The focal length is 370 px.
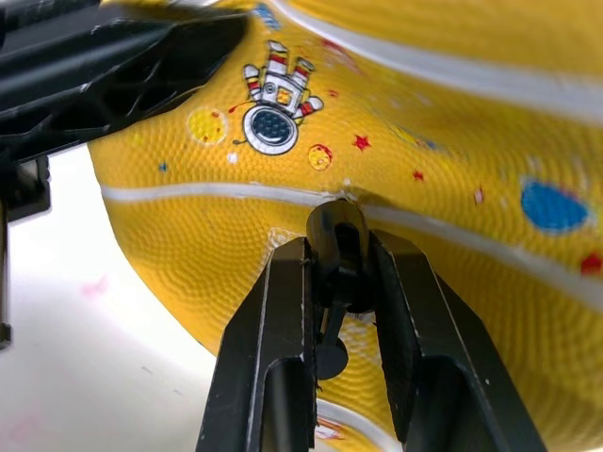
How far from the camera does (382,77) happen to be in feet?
0.25

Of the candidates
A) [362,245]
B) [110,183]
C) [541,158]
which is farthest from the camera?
[110,183]

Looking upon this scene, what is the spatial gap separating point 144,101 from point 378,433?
4.19 inches

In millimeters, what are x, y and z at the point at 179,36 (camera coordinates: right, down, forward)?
(-28, -43, 85)

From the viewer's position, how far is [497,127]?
0.225 ft

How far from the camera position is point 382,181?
0.10 m

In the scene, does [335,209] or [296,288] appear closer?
[296,288]

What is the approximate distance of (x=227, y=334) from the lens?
0.216ft

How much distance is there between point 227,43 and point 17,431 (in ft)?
0.85

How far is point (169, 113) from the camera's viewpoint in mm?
107

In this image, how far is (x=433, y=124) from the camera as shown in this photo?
7.9cm

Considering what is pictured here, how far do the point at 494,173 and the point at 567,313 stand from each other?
0.03 meters

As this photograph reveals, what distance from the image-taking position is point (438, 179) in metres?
0.09

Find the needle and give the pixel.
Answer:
(338,247)

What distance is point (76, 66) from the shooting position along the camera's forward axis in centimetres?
8.0

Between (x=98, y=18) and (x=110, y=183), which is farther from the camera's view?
(x=110, y=183)

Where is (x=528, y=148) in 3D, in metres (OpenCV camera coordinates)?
(0.042, -0.014, 0.068)

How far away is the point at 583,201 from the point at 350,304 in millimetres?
51
